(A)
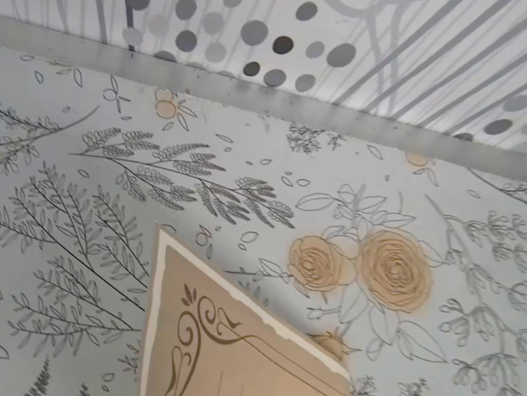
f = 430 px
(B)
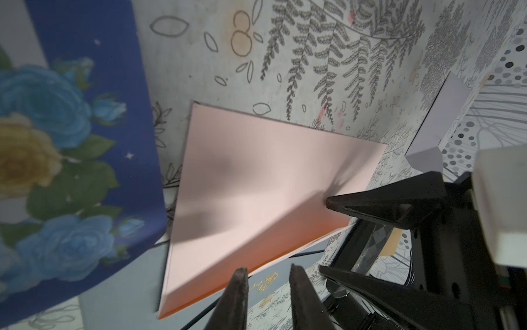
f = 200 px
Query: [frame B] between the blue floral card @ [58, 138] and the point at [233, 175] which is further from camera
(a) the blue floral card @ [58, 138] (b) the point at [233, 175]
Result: b
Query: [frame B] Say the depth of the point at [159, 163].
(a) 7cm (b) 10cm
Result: a
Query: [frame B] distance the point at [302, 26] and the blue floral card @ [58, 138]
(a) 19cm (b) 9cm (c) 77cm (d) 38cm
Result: b
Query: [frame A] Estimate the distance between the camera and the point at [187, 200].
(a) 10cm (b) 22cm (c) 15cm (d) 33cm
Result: b
